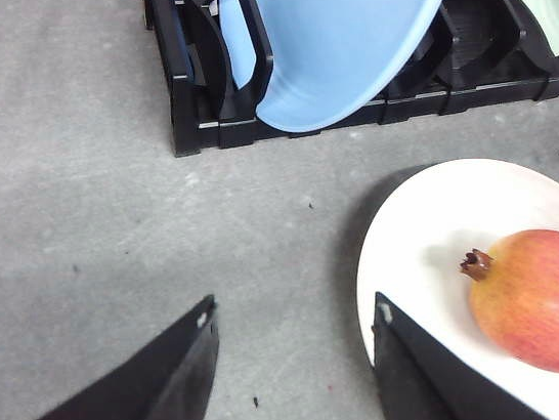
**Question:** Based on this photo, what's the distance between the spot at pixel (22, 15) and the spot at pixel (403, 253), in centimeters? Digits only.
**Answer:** 31.0

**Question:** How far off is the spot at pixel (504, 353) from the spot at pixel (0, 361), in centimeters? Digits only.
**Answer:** 29.0

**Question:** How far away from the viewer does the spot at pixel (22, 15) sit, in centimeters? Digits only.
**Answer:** 32.9

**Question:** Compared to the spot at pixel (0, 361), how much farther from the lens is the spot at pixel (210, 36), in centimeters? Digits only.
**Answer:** 7.0

